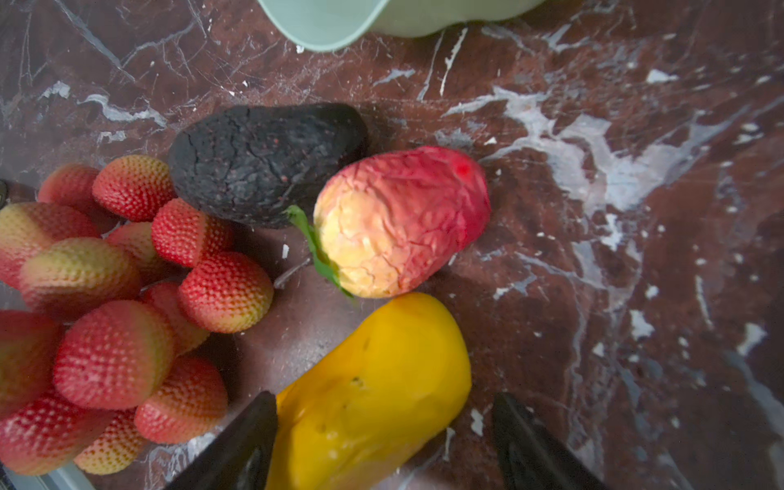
> Leave the leftmost of the two items and take the other. Which one gets taken, the dark avocado located at (268, 161) or the red strawberry located at (403, 221)?
the red strawberry
> If the gripper sweeps from the far left of the camera view to the far right, does it pass the dark avocado located at (268, 161) after or before passing its current position?
before
